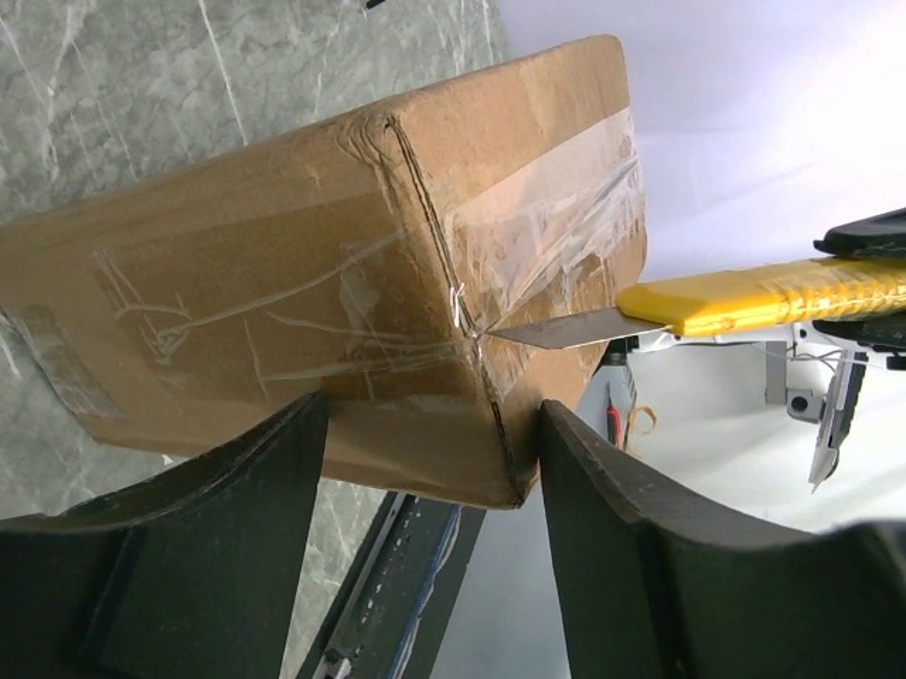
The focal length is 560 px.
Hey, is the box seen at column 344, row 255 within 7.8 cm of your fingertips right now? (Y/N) Y
